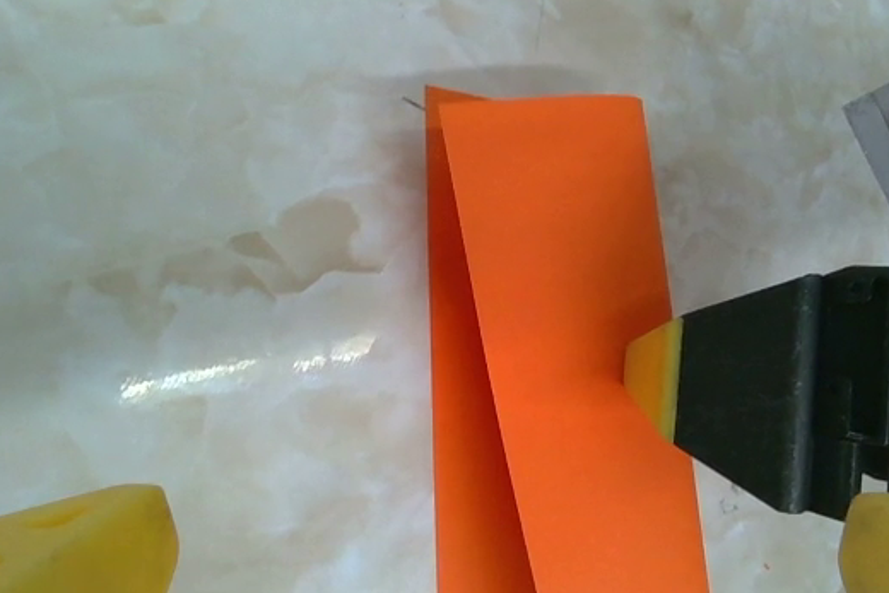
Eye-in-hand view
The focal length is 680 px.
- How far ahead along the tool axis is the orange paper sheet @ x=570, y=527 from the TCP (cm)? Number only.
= 8.0
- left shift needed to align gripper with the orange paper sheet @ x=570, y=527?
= no
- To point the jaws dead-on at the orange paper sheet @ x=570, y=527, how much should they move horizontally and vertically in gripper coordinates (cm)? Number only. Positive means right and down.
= (1.9, 8.5)
